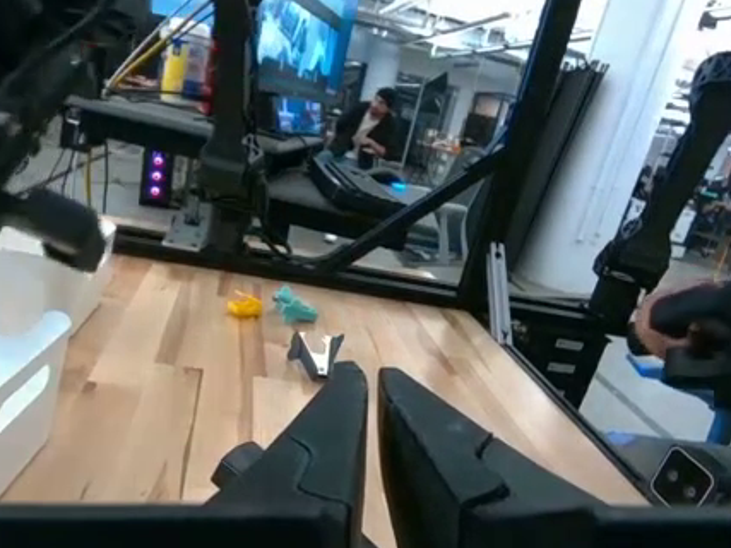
Work out whether the spot at (x=511, y=168) or the spot at (x=48, y=290) is the more distant one.
spot at (x=511, y=168)
Quick one: the spot at (x=175, y=84) or the spot at (x=9, y=379), which is farther out from the camera?
spot at (x=175, y=84)
What's the depth of the spot at (x=12, y=319) in this frame, in inches? Number only.
16
